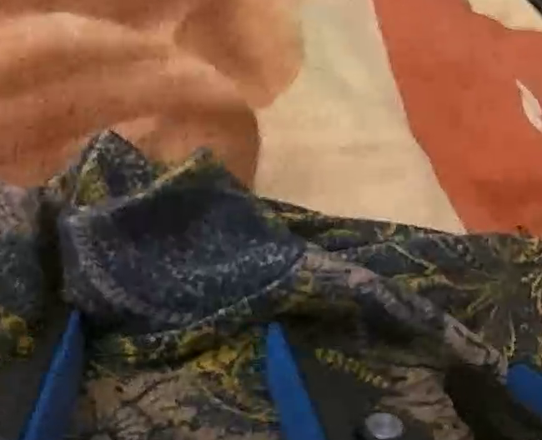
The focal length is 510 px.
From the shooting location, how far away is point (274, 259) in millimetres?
114

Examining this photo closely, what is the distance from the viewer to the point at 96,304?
0.100 meters

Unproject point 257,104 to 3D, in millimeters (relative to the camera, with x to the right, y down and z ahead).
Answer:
(-4, -35, 155)

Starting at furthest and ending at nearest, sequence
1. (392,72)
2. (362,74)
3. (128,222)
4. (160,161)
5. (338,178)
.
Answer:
1. (392,72)
2. (362,74)
3. (338,178)
4. (160,161)
5. (128,222)

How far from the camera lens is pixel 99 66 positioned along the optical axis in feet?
0.445

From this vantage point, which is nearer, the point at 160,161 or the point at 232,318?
the point at 232,318

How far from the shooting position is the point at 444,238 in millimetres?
151

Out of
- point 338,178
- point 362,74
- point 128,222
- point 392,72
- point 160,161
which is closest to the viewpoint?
point 128,222

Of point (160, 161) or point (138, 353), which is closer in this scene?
point (138, 353)

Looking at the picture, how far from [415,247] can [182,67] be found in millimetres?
87

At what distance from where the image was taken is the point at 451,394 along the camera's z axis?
134mm

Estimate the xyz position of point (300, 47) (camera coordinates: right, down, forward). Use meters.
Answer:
(0.012, -0.059, 0.171)

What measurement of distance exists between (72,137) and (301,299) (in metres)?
0.072

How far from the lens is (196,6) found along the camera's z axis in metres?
0.153

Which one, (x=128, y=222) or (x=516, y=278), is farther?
(x=516, y=278)

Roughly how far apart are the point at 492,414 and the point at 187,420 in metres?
0.080

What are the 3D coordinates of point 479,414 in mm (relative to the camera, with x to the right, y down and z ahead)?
(58, 52, 124)

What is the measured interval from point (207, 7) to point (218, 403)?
12.0 cm

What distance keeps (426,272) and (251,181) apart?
58 millimetres

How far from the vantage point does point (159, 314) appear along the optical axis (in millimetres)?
104

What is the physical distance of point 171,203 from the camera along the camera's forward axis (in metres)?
0.107

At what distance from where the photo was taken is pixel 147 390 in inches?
4.04

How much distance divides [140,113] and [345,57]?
8.8 cm
